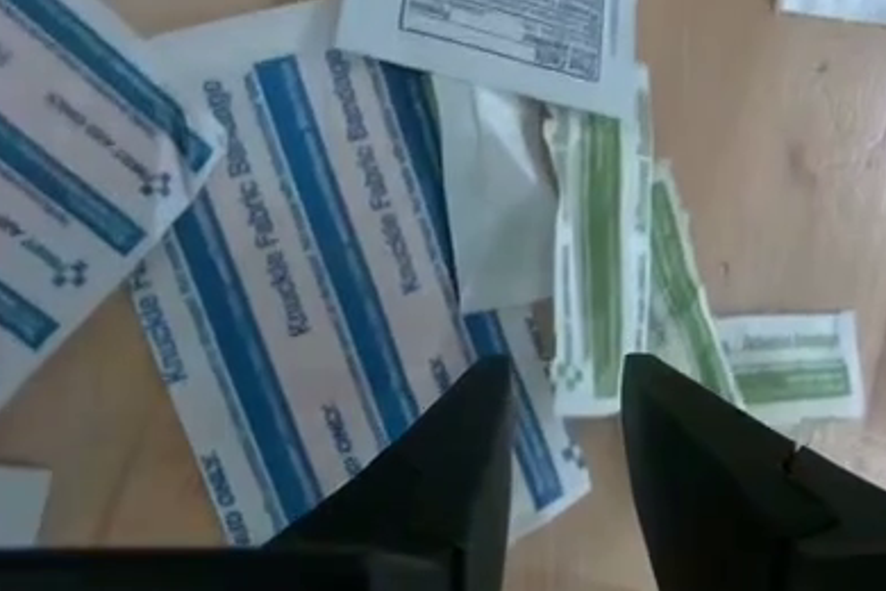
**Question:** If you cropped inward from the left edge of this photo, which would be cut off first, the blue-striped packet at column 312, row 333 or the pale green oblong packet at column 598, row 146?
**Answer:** The blue-striped packet.

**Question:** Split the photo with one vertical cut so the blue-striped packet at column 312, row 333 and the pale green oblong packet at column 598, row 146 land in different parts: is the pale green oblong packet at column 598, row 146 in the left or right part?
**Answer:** Right.

